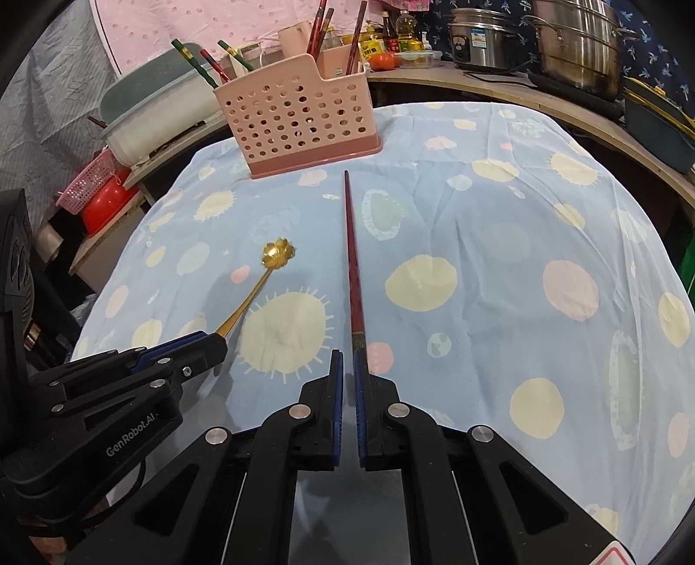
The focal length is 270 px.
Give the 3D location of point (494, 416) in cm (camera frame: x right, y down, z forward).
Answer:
(7.1, 6.1, 10.9)

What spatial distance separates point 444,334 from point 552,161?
0.854 feet

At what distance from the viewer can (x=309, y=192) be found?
27.1 centimetres

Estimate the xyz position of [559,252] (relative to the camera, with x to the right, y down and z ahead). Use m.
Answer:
(0.153, -0.029, 0.151)

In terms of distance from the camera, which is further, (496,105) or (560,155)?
(496,105)

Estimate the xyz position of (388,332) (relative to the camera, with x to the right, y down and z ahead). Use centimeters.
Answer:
(2.2, 2.3, 15.3)

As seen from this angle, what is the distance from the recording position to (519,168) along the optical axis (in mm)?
218

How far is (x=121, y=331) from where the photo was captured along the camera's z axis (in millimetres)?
207

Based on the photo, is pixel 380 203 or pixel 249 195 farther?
pixel 249 195

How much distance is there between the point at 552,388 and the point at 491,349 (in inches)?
1.71

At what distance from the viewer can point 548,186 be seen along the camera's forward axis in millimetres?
193

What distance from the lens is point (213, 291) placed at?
0.211 m

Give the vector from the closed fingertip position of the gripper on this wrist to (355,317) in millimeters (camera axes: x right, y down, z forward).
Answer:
(2, -21, 34)

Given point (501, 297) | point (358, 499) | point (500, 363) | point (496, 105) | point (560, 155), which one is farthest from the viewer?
point (496, 105)

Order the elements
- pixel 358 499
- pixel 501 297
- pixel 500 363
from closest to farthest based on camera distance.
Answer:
pixel 358 499 < pixel 500 363 < pixel 501 297

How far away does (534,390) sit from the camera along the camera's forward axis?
109 mm

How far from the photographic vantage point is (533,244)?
16.2cm

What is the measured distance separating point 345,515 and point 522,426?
0.314 feet

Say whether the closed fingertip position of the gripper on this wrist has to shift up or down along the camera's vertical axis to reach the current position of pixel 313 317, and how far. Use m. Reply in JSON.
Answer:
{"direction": "up", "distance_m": 0.021}

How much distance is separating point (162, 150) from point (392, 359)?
83.8cm

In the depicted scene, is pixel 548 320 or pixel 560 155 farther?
pixel 560 155

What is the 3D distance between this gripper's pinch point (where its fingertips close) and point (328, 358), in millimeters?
26

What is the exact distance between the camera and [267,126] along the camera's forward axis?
276 mm

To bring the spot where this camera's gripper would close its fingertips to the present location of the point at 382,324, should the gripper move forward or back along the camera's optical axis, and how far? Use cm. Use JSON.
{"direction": "forward", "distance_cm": 2.8}

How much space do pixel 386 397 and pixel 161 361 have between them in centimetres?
10.2

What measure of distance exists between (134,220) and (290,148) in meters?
0.612

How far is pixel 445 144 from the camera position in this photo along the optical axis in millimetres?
279
